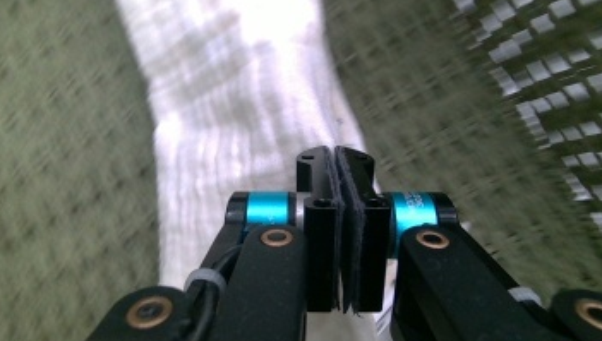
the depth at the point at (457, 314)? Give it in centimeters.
5.5cm.
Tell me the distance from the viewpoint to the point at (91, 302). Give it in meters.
0.148m.
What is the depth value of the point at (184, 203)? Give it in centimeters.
14.4cm.
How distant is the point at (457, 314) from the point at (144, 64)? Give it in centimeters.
15.7cm.
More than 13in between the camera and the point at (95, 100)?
No.
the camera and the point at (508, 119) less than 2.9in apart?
No.
